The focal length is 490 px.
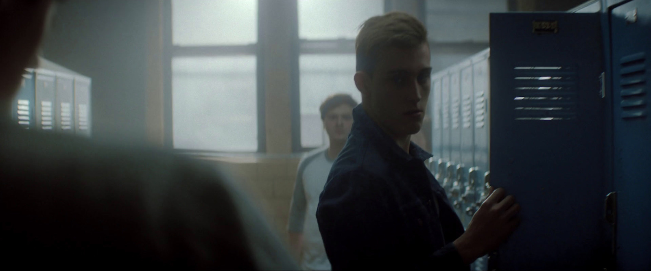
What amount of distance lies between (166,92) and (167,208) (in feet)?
13.5

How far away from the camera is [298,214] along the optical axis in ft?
7.72

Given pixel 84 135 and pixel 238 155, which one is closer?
pixel 84 135

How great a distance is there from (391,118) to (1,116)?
80 centimetres

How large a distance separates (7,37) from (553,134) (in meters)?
1.22

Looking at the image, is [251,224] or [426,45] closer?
[251,224]

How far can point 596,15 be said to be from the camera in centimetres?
129

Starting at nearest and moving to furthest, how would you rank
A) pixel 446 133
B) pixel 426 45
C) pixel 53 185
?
pixel 53 185, pixel 426 45, pixel 446 133

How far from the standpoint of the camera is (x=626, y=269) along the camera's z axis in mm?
1247

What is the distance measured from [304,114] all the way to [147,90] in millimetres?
1297

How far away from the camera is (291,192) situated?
3625 millimetres

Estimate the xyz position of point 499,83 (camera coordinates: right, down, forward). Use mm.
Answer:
(438, -130, 1228)

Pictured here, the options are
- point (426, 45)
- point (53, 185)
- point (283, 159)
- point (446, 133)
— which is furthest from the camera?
point (283, 159)

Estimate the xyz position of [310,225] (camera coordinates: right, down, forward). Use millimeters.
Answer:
(-69, 409, 2213)

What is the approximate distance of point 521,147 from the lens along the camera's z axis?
4.00 feet

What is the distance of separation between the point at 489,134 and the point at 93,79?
11.7 ft

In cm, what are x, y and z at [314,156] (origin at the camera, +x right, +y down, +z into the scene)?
(-5, 10, 228)

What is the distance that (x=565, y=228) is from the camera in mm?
1274

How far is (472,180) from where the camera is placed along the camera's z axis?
6.34 feet

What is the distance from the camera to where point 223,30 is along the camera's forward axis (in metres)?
4.02

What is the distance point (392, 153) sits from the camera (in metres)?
0.94

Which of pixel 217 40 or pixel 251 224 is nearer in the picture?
pixel 251 224

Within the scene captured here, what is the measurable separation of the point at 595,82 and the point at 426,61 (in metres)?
0.56
